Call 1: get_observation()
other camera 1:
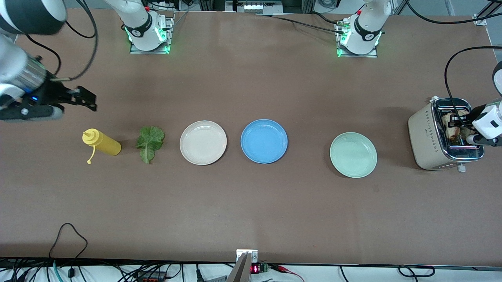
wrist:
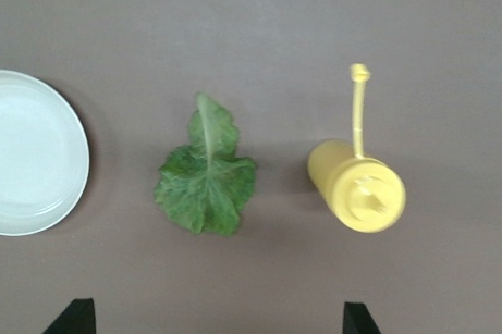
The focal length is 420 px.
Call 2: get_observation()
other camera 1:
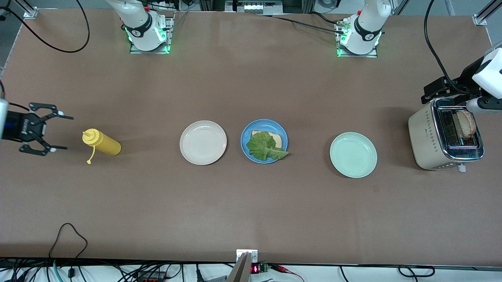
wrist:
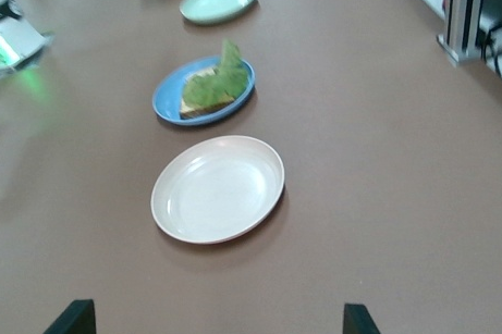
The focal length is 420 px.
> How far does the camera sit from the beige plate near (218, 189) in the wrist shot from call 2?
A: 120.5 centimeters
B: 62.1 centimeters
B
